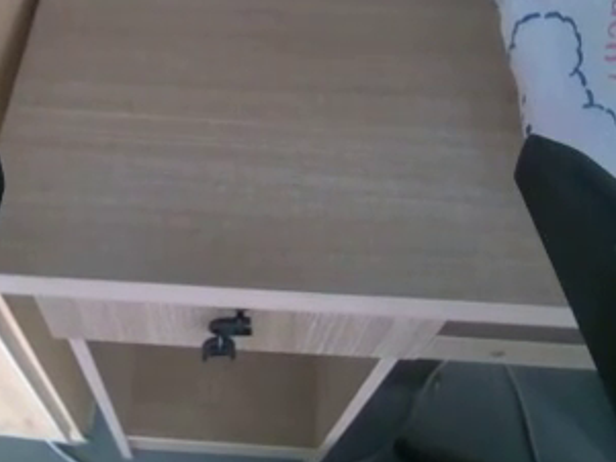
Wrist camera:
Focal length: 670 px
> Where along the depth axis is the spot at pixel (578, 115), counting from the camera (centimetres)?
43.1 cm.
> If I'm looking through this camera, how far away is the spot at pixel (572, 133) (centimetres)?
43.2 cm.
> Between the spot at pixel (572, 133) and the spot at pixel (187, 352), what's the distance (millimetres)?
702 mm.
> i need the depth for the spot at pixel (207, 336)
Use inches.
18.7 in.
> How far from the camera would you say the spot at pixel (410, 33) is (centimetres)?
55.0 cm.
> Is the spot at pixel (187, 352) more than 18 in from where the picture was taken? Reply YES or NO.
YES.
